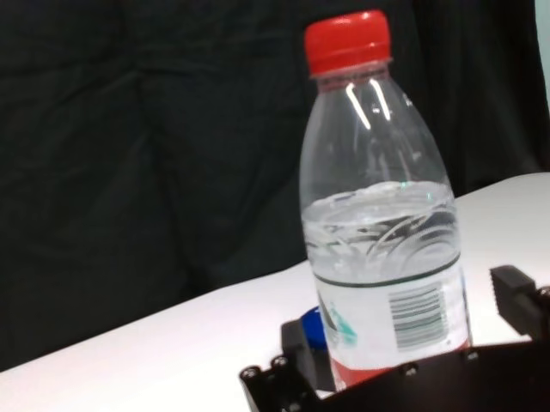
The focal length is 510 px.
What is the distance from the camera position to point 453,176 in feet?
2.531

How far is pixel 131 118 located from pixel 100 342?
22.5cm

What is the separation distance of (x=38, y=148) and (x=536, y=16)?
2.212 ft

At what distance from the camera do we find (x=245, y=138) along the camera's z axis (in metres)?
0.566

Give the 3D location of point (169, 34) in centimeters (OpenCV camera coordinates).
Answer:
(-11.1, -18.0, 51.7)

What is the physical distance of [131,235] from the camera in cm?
53.7

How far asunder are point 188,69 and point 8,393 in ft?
1.133

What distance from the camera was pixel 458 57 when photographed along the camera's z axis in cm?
72.2

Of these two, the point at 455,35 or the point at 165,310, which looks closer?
the point at 165,310

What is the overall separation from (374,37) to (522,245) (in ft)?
1.339

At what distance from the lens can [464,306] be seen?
0.215 metres

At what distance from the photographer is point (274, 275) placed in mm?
596

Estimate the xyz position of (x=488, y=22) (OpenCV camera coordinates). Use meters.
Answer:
(0.290, -0.270, 0.730)

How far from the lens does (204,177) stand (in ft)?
1.840

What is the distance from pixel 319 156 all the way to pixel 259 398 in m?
0.096

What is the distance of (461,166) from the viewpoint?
0.771 meters

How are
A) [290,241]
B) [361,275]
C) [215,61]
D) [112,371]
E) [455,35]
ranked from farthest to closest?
[455,35] > [290,241] > [215,61] > [112,371] > [361,275]

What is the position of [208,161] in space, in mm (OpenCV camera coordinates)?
(-78, -58, 557)

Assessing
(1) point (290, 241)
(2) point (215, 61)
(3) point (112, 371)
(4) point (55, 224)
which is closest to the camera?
(3) point (112, 371)

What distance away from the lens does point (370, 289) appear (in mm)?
199

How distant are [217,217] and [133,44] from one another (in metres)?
0.197

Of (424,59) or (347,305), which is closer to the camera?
(347,305)
